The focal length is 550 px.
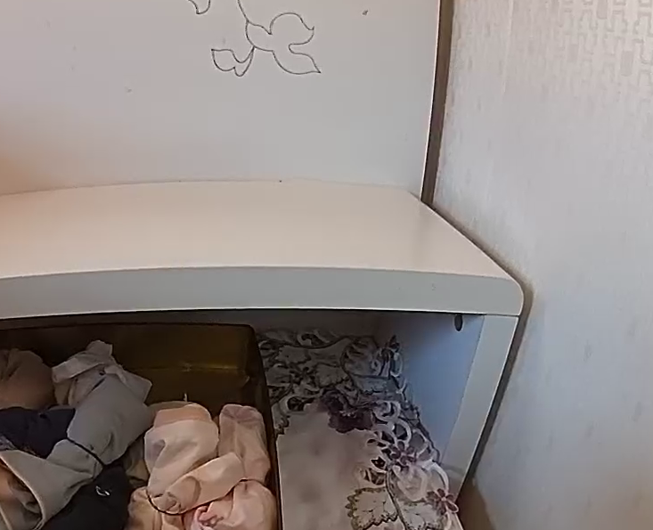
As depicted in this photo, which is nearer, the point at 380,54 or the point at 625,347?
the point at 625,347

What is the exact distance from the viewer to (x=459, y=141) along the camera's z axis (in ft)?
1.78

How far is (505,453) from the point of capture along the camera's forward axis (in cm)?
42.6

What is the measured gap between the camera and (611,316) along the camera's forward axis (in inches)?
12.59

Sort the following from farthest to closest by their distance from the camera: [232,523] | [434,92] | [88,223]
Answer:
1. [434,92]
2. [88,223]
3. [232,523]

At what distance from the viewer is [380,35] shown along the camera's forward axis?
538 millimetres

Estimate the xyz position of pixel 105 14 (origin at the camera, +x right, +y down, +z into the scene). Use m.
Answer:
(-0.193, -0.257, 0.464)

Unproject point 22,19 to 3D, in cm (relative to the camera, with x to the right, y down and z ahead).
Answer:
(-27.1, -26.2, 44.0)

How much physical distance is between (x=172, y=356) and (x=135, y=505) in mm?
240

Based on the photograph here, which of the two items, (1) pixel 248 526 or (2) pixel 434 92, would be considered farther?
(2) pixel 434 92

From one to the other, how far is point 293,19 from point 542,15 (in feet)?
0.79

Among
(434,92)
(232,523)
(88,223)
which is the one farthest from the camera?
(434,92)

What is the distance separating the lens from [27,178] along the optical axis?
49.7cm

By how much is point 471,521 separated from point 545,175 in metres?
0.31

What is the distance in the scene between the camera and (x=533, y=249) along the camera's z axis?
0.42 m

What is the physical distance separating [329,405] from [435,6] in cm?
43.2

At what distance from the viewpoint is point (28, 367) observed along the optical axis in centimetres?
40.9

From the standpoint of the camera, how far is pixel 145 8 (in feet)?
1.55

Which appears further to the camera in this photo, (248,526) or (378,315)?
(378,315)

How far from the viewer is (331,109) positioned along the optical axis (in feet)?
1.83

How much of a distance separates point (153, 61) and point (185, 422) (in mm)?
353

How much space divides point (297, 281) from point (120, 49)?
30.8 cm

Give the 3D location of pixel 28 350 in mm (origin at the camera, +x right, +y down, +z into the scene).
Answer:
(-290, 73, 473)
